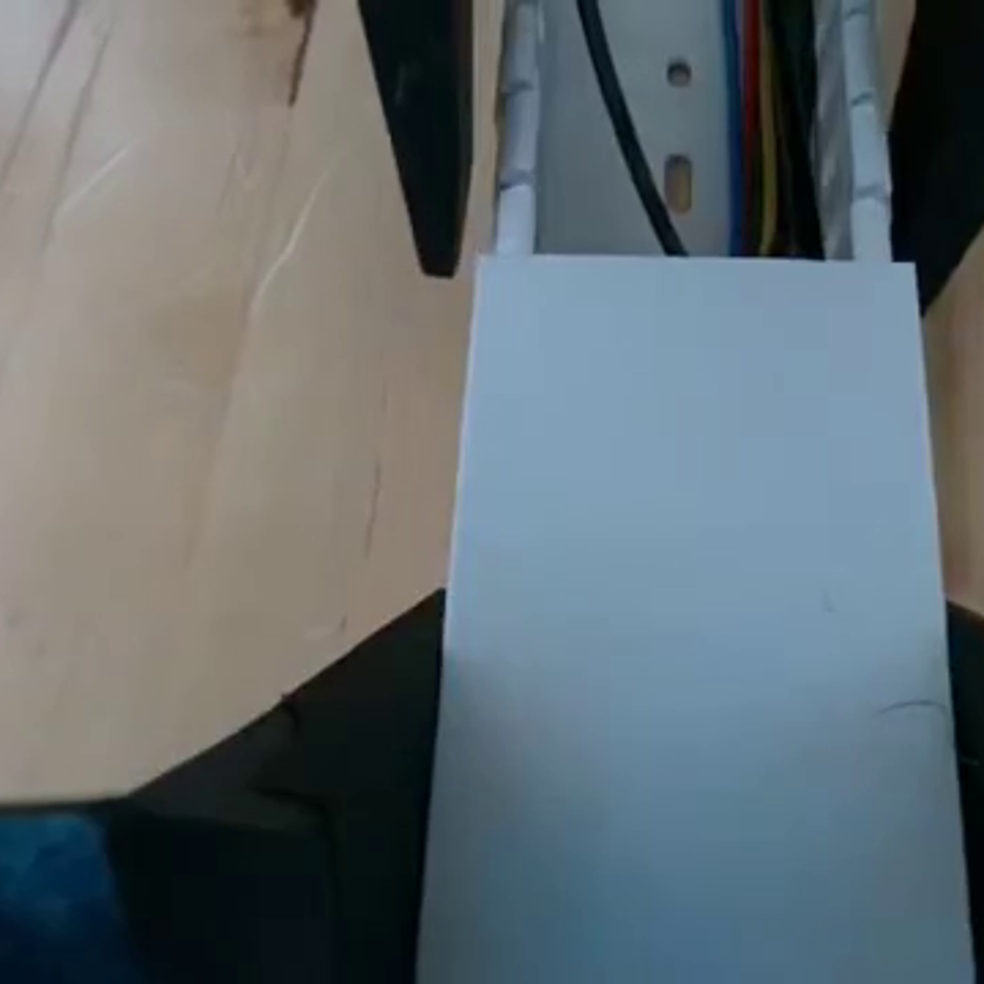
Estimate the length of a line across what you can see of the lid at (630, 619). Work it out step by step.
Physical size ≈ 4.8 cm
Edges: (446, 619), (944, 619)
Apparent size = 944 - 446 = 498 px
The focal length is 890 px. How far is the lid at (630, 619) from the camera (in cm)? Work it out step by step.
Depth = focal length * physical size / apparent size = 890 * 4.8 / 498 = 8.6 cm
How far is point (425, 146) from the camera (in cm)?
10.6
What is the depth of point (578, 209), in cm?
11.9
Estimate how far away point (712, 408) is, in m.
0.093
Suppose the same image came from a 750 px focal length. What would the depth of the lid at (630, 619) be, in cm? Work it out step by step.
Depth = focal length * physical size / apparent size = 750 * 4.8 / 498 = 7.2 cm
